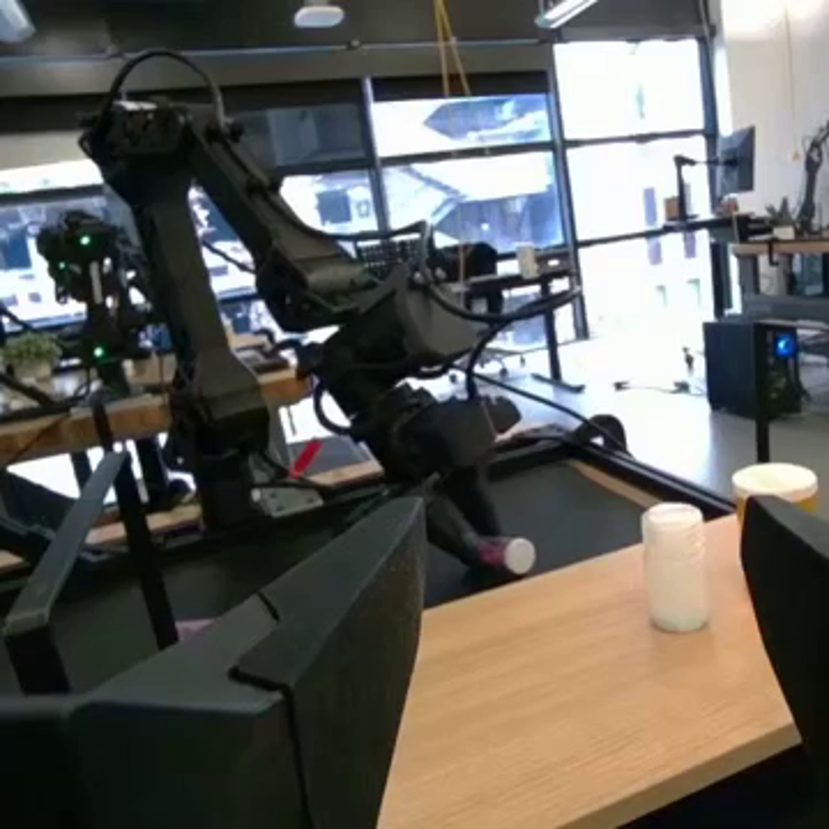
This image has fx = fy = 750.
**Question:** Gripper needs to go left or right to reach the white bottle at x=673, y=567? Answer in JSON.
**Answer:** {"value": "right"}

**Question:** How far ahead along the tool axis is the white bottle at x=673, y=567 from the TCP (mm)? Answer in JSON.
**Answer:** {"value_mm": 270}

